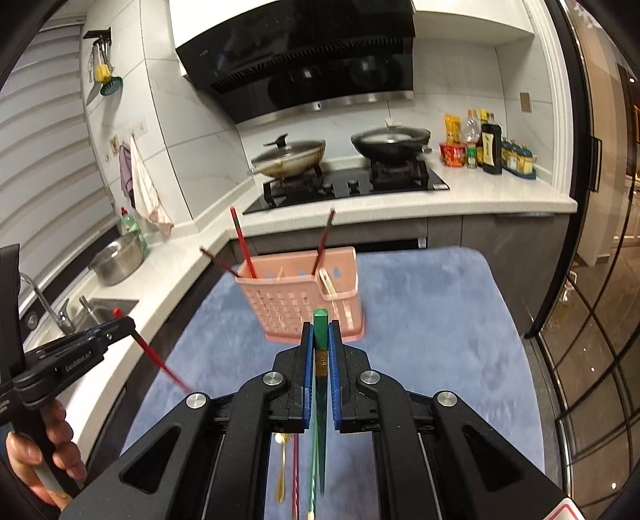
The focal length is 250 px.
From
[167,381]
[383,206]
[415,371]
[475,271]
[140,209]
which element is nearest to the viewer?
[415,371]

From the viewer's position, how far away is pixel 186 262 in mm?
669

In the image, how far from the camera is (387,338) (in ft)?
1.294

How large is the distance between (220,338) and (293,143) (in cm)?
80.0

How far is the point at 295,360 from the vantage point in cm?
9.0

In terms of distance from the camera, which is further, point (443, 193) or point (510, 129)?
point (510, 129)

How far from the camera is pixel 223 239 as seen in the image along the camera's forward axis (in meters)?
0.801

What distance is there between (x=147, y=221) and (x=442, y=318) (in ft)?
3.646

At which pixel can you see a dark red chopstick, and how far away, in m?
(296, 480), 0.230 m

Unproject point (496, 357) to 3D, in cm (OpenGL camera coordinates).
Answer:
(27.7, -14.0, -30.2)

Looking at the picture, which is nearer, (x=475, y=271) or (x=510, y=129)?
(x=475, y=271)

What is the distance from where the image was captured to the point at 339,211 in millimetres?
726

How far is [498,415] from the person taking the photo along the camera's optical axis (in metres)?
0.229

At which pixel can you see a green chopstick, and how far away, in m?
(320, 320), 0.114 m

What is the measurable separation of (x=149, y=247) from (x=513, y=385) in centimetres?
127.1

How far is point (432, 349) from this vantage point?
1.159 ft

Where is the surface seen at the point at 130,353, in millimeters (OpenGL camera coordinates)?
(-421, -186, -402)

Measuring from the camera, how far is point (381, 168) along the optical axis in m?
0.900

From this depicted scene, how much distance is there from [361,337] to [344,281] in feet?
0.331
